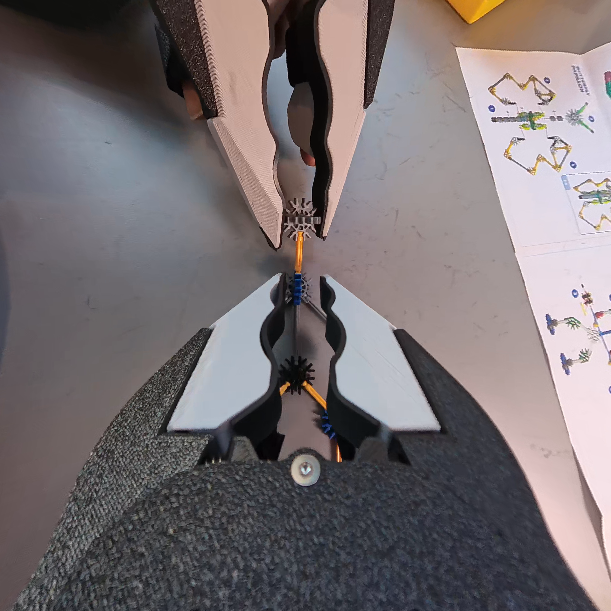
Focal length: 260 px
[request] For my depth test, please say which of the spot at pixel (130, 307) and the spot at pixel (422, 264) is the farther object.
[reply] The spot at pixel (422, 264).
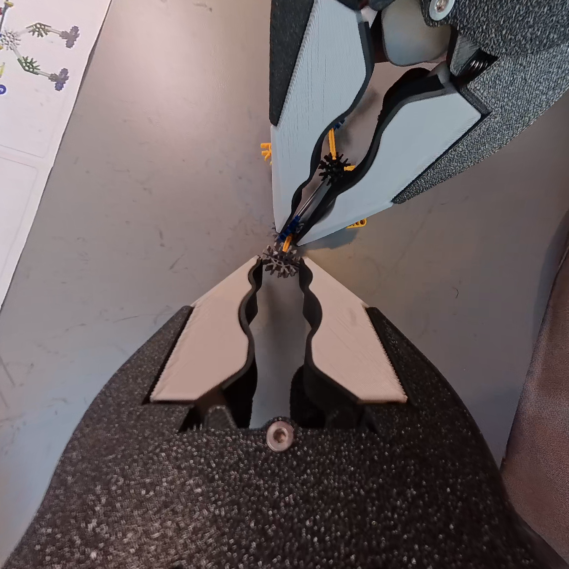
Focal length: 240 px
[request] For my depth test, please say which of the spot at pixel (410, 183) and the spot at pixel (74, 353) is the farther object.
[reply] The spot at pixel (74, 353).
